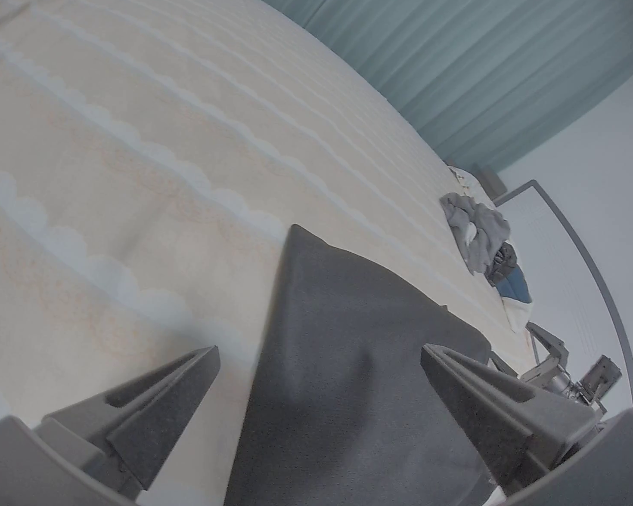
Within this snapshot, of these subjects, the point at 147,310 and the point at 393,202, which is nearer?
the point at 147,310

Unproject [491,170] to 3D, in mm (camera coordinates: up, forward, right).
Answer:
(624, 1370, 1345)

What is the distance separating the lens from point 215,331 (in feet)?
0.324

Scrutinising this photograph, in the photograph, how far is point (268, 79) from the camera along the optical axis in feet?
0.821

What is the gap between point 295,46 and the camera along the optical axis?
0.442m

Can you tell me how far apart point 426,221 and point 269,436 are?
383 millimetres

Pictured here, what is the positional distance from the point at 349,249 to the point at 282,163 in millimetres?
96

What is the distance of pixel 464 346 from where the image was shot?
0.682 ft

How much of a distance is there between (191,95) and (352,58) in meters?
1.364

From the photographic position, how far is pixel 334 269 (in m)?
0.152

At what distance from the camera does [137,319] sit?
78 millimetres

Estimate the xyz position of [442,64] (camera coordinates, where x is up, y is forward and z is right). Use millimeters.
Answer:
(1098, 938, 738)

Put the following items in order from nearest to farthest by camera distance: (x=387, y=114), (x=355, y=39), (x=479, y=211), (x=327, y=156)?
(x=327, y=156)
(x=479, y=211)
(x=387, y=114)
(x=355, y=39)

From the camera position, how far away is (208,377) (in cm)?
8.2

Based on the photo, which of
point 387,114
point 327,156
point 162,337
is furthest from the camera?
point 387,114

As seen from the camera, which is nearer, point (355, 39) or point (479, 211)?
point (479, 211)

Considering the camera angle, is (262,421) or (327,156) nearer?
(262,421)

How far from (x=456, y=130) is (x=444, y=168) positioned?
0.511 m

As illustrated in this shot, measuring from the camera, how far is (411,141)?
717 millimetres

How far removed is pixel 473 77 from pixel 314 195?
156.8cm

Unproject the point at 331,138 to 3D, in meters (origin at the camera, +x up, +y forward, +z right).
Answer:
(0.152, 0.275, 0.020)

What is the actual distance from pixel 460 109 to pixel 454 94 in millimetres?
113

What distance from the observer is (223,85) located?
18.4 cm
